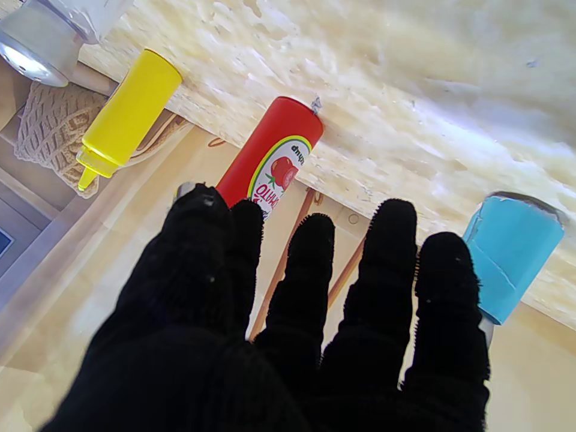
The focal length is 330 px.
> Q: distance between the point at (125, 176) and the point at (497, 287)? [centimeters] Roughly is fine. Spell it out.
fifty centimetres
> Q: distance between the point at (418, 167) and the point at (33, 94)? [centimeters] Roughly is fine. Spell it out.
sixty-eight centimetres
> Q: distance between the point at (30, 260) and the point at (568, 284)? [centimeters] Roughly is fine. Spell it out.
sixty-five centimetres
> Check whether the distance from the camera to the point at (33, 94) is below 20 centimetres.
no
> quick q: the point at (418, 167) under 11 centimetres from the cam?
no
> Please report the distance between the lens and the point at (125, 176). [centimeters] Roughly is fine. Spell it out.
fifty centimetres
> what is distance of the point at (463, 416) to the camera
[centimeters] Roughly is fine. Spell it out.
nine centimetres
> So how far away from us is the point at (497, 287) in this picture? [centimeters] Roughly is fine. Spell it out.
nineteen centimetres
